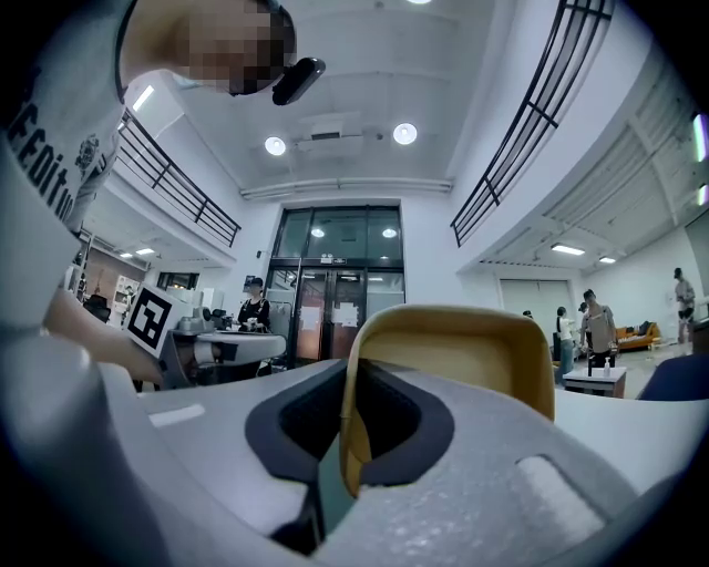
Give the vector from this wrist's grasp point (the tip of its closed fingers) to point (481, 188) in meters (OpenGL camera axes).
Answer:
(2.369, 1.694, -2.358)

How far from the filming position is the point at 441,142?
10.048 ft

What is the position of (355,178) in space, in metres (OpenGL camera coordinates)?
(0.017, 2.466, -3.860)

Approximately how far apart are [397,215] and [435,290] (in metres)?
2.263

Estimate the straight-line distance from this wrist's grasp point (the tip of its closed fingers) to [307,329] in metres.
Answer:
3.792

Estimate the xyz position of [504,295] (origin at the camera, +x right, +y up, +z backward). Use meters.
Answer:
(3.467, -0.423, -3.094)

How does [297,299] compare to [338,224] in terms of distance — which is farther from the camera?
[338,224]

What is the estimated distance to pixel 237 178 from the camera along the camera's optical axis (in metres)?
3.761

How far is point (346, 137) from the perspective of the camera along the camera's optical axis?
9.981 ft

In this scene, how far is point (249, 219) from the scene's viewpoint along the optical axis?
4.321 m

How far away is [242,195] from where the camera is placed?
13.660 ft

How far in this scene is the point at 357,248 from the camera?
410.3 cm

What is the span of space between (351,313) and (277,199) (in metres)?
3.876

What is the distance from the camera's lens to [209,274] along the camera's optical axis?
3.934 m

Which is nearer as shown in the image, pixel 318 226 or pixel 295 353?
pixel 295 353

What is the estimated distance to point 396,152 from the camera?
3.592m

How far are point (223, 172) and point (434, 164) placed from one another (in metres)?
5.607

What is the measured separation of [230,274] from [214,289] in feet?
1.986

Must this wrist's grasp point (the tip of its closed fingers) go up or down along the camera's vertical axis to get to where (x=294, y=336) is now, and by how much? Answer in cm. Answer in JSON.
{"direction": "down", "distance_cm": 128.2}

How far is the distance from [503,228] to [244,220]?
6030 millimetres

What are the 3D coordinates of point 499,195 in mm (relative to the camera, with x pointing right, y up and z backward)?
(2298, 1295, -2012)

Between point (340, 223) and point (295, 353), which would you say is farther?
point (340, 223)

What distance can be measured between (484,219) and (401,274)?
6.777ft

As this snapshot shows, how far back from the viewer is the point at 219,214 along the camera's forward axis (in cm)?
349.8

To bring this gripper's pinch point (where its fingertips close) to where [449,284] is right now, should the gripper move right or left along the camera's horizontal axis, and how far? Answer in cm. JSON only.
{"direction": "right", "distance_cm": 203.8}
